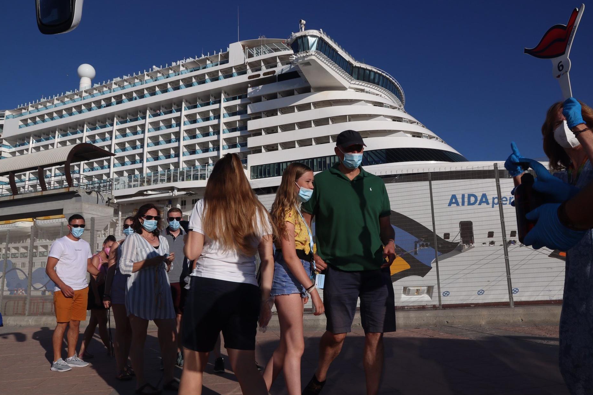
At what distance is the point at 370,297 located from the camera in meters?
3.07

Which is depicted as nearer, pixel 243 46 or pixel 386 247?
pixel 386 247

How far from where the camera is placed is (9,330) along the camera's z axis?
8.87 m

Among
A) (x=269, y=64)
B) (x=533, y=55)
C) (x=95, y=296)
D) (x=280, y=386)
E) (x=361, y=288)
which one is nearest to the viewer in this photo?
(x=533, y=55)

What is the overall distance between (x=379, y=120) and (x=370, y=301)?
925 inches

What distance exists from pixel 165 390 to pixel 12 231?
9.37 meters

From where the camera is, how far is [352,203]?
3212mm

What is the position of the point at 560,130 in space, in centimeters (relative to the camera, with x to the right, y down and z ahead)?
(122, -31, 206)

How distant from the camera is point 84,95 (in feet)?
145

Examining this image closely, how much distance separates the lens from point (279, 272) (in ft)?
9.87

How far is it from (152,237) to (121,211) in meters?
30.6

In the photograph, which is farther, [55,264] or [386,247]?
[55,264]

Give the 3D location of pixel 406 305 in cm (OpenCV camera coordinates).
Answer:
(198, 194, 803)

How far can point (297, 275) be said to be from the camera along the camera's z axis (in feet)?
9.44

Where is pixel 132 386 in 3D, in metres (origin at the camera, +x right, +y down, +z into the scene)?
(-1.48, 1.71, 4.06)

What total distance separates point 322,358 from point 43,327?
826 cm

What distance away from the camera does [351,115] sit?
87.5 ft

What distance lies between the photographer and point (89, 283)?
6247 mm

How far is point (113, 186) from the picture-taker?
112 feet

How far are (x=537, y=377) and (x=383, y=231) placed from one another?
184 cm

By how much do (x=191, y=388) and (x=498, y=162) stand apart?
1852 cm

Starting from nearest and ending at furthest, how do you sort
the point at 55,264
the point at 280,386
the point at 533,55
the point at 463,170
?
1. the point at 533,55
2. the point at 280,386
3. the point at 55,264
4. the point at 463,170

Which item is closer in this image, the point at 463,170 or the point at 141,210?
the point at 141,210
